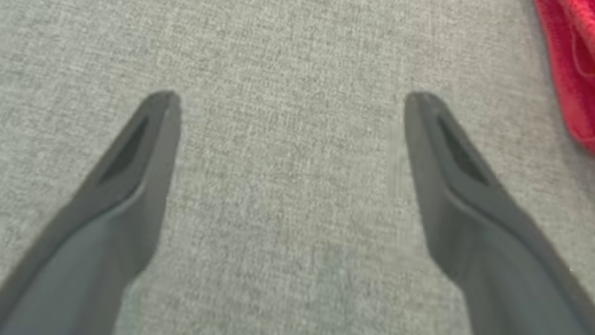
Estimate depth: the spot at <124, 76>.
15.3 cm

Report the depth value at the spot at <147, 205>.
8.5 cm

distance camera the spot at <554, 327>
7.0 cm

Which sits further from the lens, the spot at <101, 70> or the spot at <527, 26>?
the spot at <527, 26>

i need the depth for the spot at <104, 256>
7.5 cm

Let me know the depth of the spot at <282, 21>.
17.2 cm

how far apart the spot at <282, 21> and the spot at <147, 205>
10.3 cm

